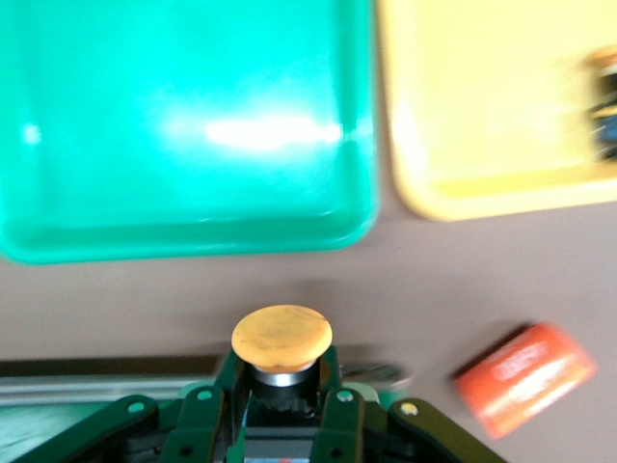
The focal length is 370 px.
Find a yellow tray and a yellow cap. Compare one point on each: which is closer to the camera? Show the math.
Yellow tray: pixel (492, 92), depth ≈ 26.2 cm
Yellow cap: pixel (277, 338), depth ≈ 14.0 cm
Compare the depths: 14.0 < 26.2
Closer: yellow cap
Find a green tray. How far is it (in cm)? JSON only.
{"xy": [172, 127], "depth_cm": 25.5}
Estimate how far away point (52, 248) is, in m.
0.243
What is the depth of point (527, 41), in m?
0.258
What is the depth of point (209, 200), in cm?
26.2
